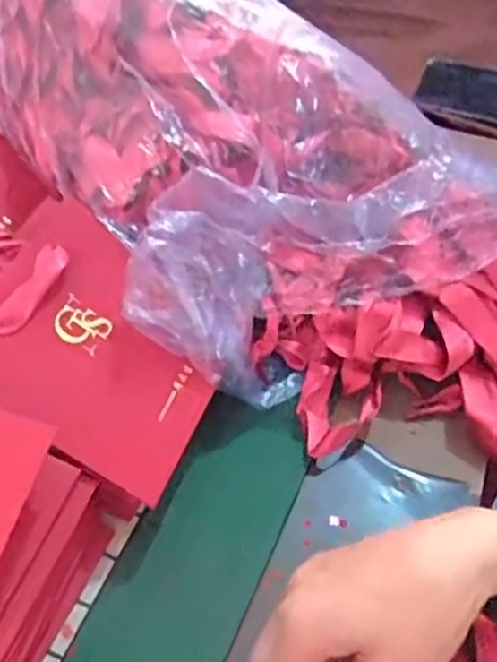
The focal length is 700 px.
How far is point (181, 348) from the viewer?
1.364 feet

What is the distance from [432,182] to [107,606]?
12.68 inches

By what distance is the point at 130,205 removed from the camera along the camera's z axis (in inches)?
17.25

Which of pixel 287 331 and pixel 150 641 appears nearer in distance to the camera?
pixel 150 641

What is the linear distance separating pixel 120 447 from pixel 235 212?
158 mm

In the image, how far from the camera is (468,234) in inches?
17.84

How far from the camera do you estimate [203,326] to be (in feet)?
1.423

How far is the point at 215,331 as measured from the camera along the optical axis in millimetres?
439

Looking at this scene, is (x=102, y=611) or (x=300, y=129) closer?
(x=102, y=611)

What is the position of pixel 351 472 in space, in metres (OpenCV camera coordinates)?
(0.068, 0.094, 0.455)

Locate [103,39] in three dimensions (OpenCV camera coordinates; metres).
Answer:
(-0.090, -0.180, 0.449)

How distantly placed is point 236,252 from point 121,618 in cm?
22.7

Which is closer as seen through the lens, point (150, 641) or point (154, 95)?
point (150, 641)

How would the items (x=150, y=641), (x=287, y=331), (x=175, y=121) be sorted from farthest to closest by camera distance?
1. (x=287, y=331)
2. (x=175, y=121)
3. (x=150, y=641)

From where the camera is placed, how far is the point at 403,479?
452 millimetres

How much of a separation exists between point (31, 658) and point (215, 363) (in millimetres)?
192

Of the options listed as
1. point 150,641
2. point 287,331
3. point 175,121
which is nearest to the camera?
point 150,641

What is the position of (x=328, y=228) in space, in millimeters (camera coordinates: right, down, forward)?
(50, -63, 442)

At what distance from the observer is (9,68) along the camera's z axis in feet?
1.631

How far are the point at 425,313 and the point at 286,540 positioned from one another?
0.590ft

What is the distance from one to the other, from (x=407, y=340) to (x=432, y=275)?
46mm

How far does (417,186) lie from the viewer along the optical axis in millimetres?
444

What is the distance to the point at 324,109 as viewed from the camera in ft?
1.517
